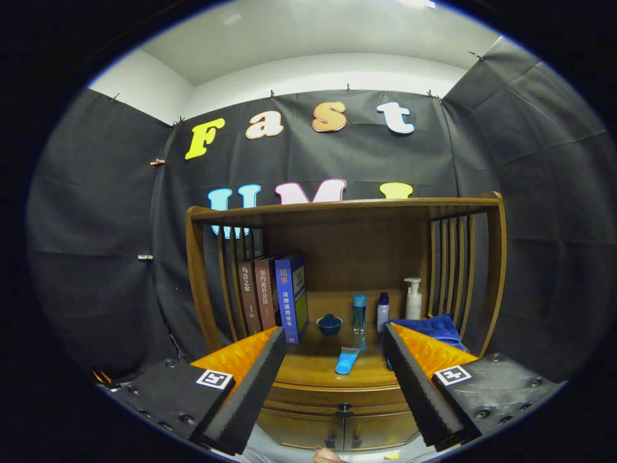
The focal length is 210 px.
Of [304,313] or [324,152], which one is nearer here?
[304,313]

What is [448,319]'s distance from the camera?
38.5cm

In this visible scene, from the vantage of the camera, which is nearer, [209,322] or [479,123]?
[209,322]

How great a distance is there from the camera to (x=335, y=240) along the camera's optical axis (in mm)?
656

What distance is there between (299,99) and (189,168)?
0.89 meters

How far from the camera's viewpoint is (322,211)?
32.9 centimetres

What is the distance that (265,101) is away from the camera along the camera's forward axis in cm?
119.7

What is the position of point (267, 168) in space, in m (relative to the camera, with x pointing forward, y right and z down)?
(1.094, -0.233, -0.396)

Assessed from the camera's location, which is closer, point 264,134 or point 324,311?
point 324,311

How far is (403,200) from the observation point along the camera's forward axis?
280 mm

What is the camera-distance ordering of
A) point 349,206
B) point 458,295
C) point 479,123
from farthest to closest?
point 479,123
point 458,295
point 349,206

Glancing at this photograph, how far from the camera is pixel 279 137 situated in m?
1.11

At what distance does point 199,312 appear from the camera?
33.7 cm

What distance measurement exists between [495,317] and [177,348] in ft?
5.52

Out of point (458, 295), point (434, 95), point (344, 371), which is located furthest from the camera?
point (434, 95)

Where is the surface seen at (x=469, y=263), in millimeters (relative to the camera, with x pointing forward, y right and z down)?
(344, 336, 74)

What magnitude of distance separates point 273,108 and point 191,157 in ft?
2.13

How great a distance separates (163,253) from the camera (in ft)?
3.57

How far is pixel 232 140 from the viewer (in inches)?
45.16

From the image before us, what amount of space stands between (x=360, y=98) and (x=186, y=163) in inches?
49.38

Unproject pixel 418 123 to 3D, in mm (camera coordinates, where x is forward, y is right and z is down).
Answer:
(1016, 651, -791)

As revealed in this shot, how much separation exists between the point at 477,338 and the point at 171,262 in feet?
4.71

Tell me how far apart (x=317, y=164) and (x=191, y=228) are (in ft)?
2.78
